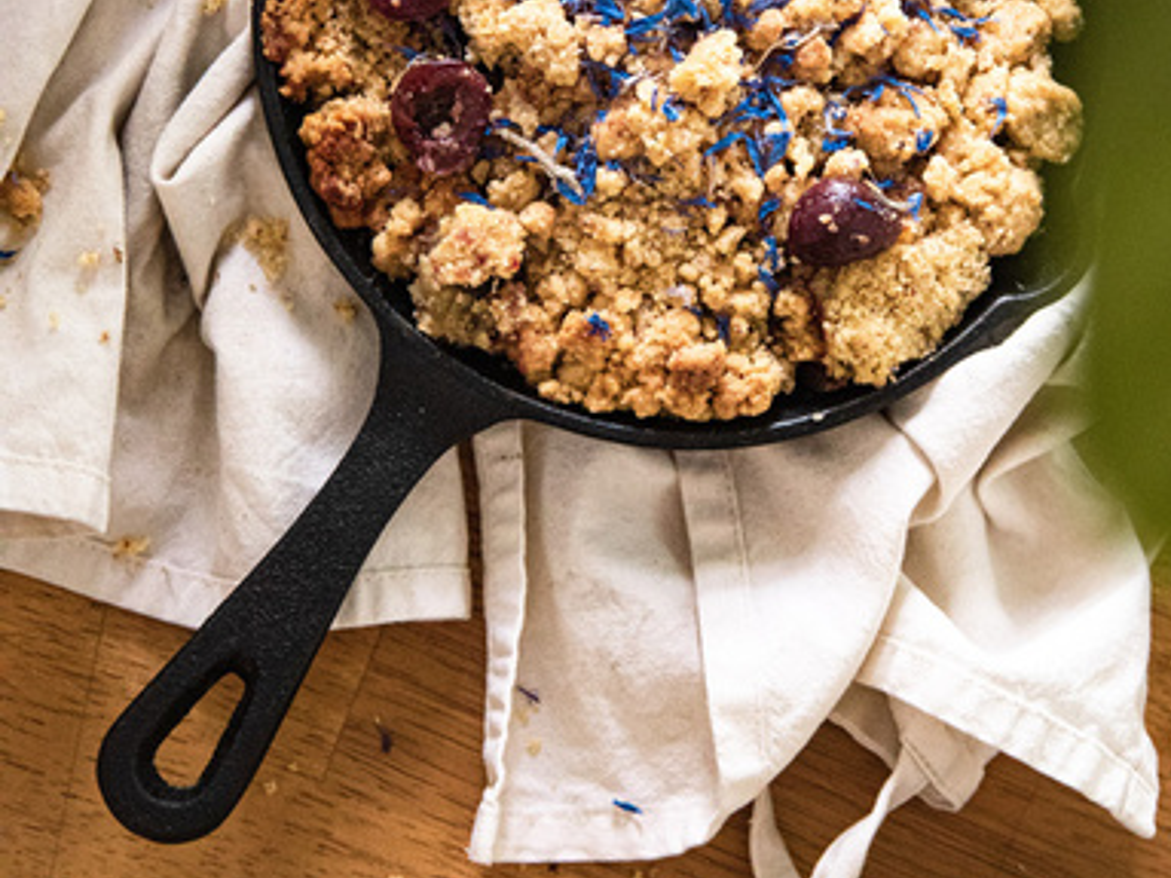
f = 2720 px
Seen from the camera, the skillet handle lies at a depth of 63 centimeters.
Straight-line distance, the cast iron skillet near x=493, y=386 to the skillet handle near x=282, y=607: 7 centimeters.
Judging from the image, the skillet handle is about 13 centimeters long.
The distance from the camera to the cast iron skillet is 63 centimeters.
